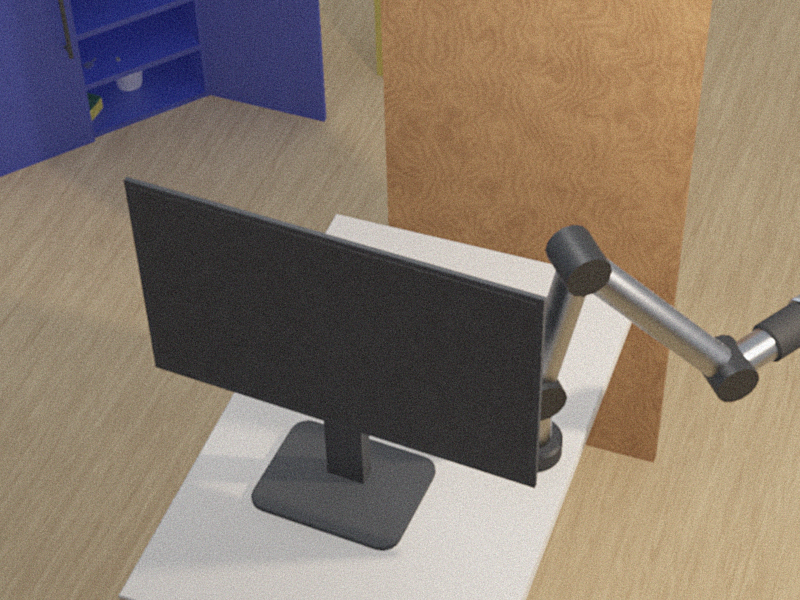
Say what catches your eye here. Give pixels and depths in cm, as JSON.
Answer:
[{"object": "monitor", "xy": [342, 357], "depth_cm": 232.0}]

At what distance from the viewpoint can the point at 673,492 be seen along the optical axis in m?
3.389

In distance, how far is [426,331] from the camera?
7.278 ft

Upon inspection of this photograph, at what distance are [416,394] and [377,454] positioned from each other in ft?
0.846

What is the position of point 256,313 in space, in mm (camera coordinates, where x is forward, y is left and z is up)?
(2331, 183, -17)

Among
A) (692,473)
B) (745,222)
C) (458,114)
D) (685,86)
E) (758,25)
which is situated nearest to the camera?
(685,86)

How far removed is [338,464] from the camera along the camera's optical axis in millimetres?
2498

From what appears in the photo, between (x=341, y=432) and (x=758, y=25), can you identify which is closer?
(x=341, y=432)

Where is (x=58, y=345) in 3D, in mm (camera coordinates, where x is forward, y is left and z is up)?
(3687, 689, -92)

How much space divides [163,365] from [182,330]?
94 millimetres

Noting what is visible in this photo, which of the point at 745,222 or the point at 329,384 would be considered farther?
the point at 745,222

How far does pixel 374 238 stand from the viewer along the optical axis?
286.6cm

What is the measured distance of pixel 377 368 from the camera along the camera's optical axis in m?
2.306

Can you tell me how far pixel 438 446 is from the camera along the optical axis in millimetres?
2363

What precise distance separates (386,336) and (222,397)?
1372mm

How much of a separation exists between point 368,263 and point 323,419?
1.072 feet

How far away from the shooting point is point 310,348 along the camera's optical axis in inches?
91.90

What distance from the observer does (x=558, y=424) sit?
2.587 m
